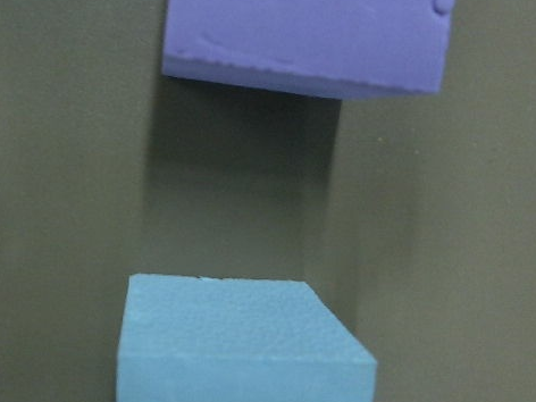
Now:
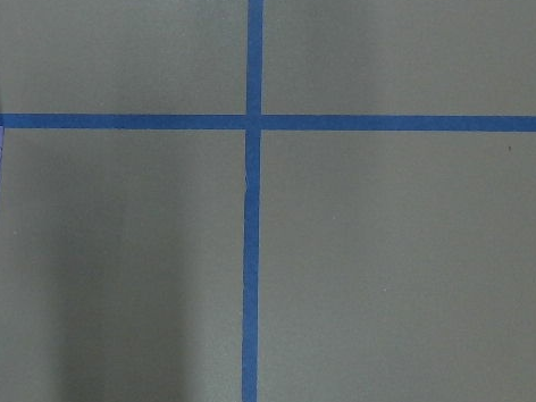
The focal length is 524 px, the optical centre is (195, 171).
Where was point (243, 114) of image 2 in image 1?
out of view
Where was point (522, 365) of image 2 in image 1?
out of view
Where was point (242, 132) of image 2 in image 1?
out of view
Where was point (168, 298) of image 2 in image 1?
out of view
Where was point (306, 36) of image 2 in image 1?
out of view
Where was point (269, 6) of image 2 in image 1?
out of view
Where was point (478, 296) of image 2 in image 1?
out of view
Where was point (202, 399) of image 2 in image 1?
out of view
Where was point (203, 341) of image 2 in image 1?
out of view
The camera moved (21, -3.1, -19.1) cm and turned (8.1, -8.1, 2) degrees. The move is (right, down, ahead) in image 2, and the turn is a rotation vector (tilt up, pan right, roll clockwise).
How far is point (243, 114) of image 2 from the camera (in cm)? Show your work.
Match in image 1: out of view, so can't triangulate
Depth by eye: about 35.0 cm
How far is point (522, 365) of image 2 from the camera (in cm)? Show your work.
Match in image 1: out of view, so can't triangulate
Depth by eye: about 33.2 cm
